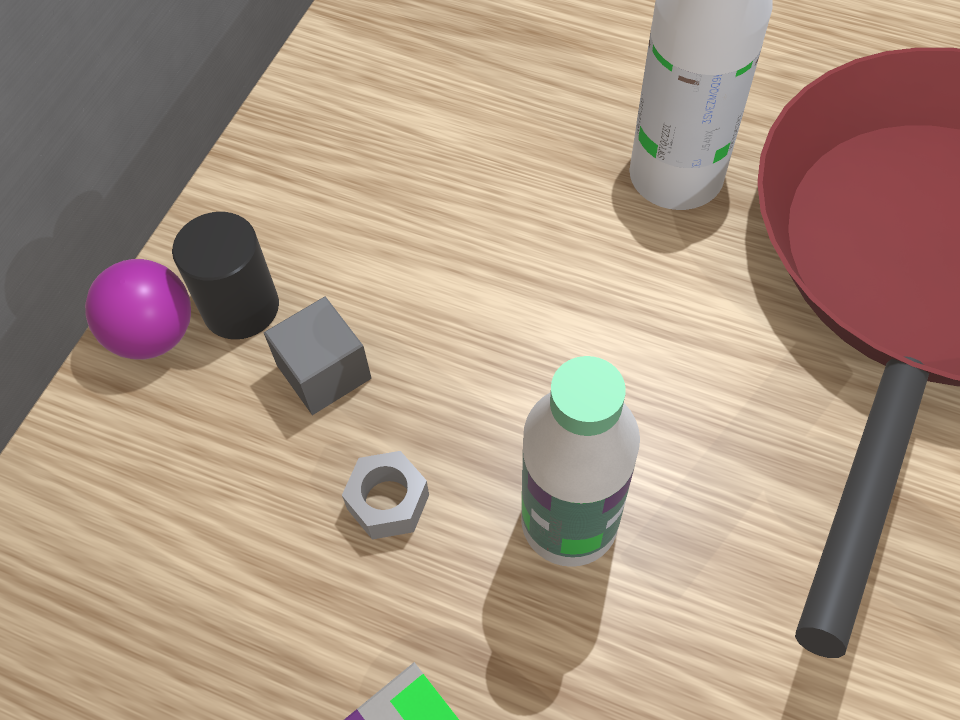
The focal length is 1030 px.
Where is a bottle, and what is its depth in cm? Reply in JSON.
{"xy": [578, 463], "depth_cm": 43.3}
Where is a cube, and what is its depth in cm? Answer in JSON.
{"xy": [318, 355], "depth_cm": 55.2}
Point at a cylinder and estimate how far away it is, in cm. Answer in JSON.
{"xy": [226, 274], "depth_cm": 55.0}
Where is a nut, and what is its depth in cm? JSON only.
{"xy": [380, 473], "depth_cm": 54.8}
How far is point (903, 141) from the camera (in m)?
0.66
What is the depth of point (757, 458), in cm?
55.9
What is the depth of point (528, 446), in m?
0.45
